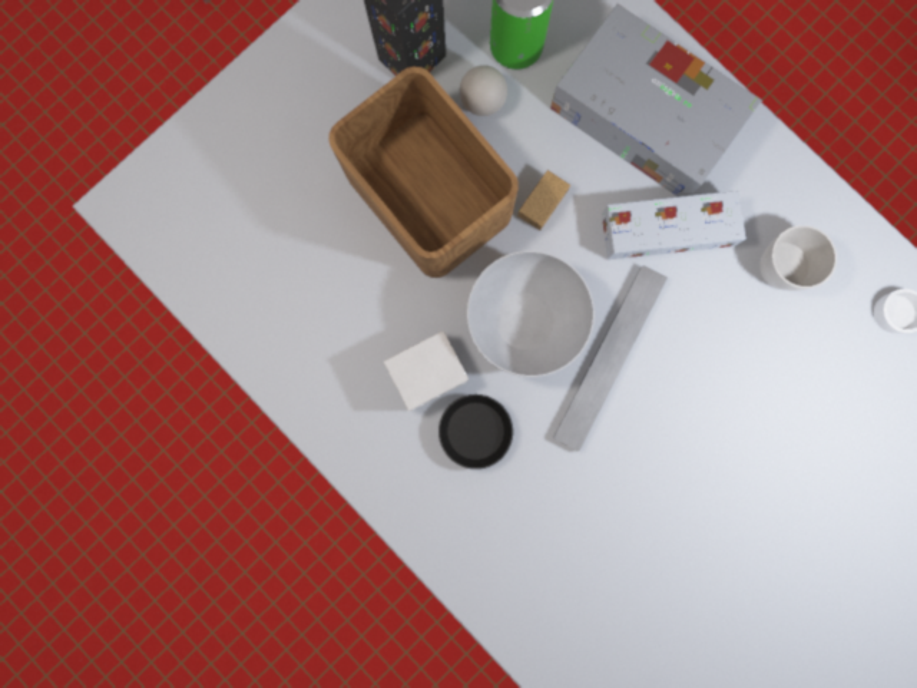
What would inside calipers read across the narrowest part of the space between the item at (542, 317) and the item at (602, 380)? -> ~36 millimetres.
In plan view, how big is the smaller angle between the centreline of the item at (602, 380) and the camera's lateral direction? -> ~62 deg.
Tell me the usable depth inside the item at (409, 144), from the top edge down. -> ~103 millimetres.
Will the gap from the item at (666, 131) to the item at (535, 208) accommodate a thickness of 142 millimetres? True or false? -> False.
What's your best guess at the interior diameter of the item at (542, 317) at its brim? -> ~134 millimetres.
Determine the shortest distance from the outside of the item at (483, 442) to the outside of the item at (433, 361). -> ~12 millimetres.
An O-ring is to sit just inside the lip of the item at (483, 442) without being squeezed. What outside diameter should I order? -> ~81 millimetres.
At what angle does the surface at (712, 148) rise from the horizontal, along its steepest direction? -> ~0 deg.
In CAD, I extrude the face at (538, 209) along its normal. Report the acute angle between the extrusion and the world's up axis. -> ~0 deg.
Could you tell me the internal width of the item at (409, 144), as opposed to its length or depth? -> ~119 millimetres.
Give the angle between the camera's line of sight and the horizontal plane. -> ~84 deg.
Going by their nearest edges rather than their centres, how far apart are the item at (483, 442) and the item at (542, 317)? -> ~40 millimetres.
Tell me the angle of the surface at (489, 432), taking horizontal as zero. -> ~0 deg.
